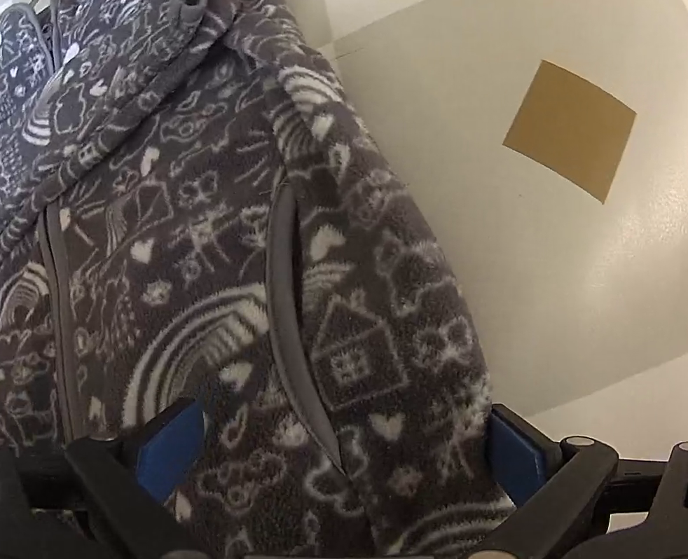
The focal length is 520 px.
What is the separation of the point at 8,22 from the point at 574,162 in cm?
44.5

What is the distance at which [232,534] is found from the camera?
0.154m

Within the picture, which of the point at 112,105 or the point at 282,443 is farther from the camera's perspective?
the point at 112,105

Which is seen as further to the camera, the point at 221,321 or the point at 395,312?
the point at 221,321

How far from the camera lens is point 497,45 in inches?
7.39

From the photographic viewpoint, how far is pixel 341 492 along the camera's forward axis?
0.144 meters

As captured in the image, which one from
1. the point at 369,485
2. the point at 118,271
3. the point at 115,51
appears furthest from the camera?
the point at 115,51

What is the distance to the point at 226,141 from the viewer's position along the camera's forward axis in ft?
0.680

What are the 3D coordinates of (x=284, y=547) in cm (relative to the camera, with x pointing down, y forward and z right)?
(8.3, 14.5, -1.8)

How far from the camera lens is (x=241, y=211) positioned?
0.637ft

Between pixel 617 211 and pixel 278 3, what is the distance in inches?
6.97

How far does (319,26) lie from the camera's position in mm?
232

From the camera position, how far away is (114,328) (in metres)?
0.199

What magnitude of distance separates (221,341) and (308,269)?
0.131ft

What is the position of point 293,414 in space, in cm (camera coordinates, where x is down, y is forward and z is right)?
(4.2, 15.6, -1.5)

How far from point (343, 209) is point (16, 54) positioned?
0.362m

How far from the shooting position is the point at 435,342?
0.143m

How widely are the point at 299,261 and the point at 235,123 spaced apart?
77 millimetres

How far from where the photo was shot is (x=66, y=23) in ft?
1.127

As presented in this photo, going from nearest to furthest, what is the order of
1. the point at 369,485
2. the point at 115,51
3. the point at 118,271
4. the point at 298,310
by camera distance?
the point at 369,485, the point at 298,310, the point at 118,271, the point at 115,51

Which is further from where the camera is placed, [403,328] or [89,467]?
[403,328]

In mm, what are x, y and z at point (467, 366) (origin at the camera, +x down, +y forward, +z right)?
(24, 140, 34)
